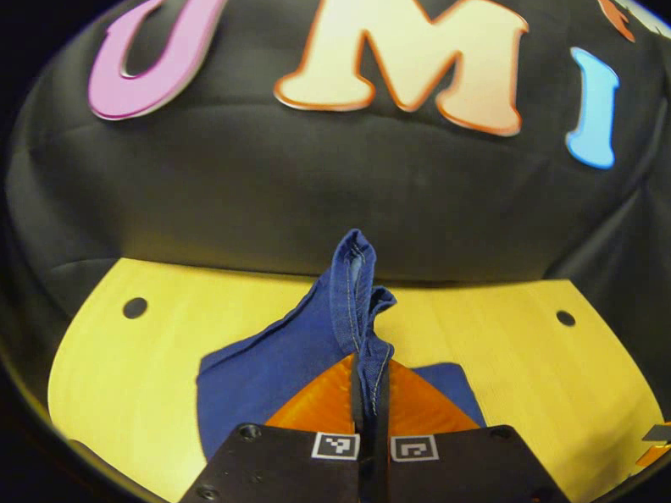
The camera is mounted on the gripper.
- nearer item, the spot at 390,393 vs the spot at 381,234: spot at 390,393
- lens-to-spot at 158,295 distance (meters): 0.42
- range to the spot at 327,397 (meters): 0.10
